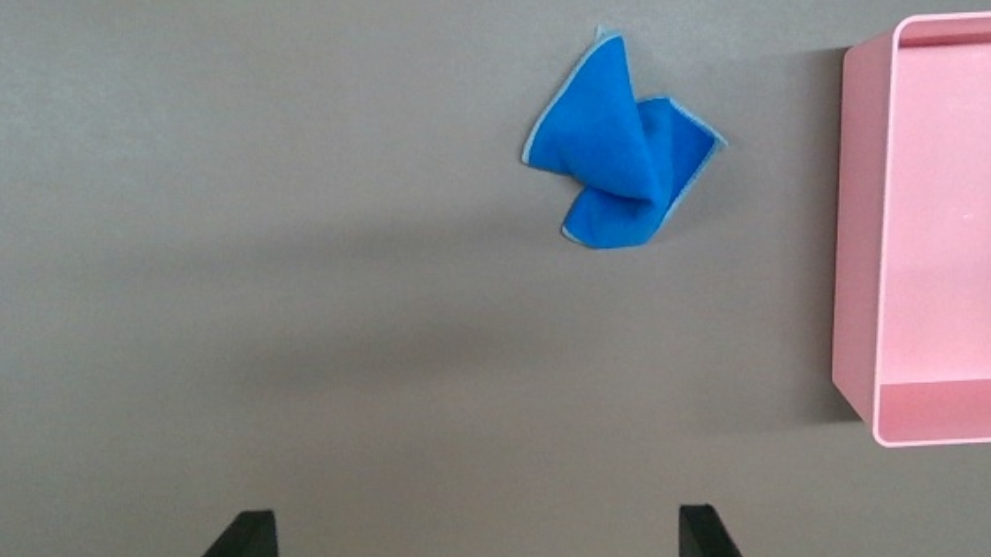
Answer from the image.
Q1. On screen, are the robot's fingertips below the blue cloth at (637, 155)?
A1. Yes.

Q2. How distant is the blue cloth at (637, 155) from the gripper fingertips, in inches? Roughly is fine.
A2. It's 15 inches.

